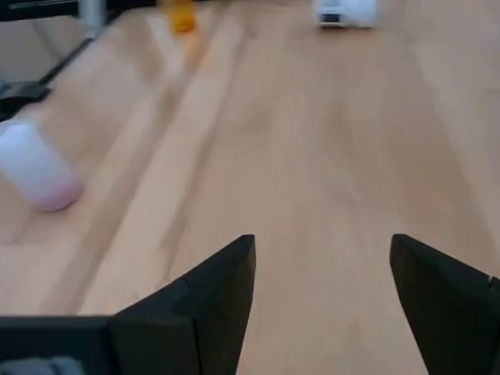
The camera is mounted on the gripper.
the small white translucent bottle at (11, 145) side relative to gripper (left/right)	left
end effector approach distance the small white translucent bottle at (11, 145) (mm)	112
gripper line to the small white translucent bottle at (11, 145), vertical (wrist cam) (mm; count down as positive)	-7
